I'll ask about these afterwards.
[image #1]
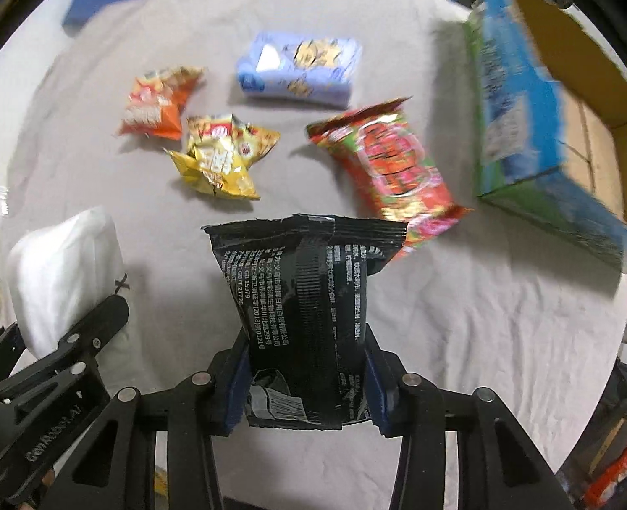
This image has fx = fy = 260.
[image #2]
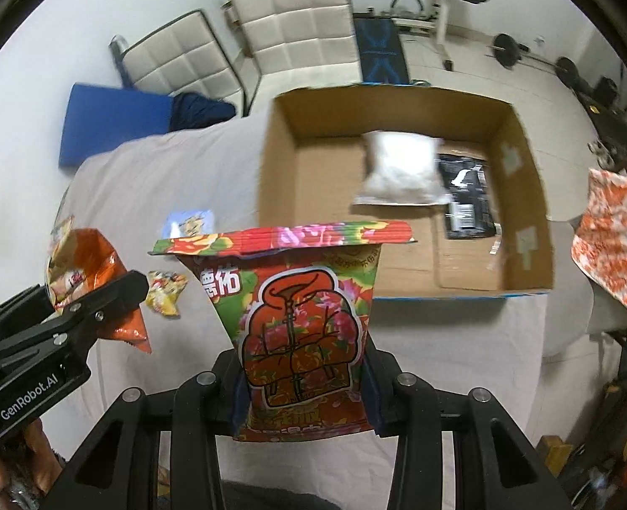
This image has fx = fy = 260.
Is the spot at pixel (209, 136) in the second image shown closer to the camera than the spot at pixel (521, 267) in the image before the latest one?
Nope
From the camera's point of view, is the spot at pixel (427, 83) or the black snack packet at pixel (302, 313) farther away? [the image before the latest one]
spot at pixel (427, 83)
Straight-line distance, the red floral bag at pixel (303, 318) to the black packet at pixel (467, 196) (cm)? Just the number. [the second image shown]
32.3
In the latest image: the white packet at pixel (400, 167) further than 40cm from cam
Nope
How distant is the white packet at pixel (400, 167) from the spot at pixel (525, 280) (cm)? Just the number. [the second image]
22.0
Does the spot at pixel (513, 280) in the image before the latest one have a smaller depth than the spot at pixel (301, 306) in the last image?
Nope
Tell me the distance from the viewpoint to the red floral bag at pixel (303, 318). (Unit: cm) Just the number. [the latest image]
8.9
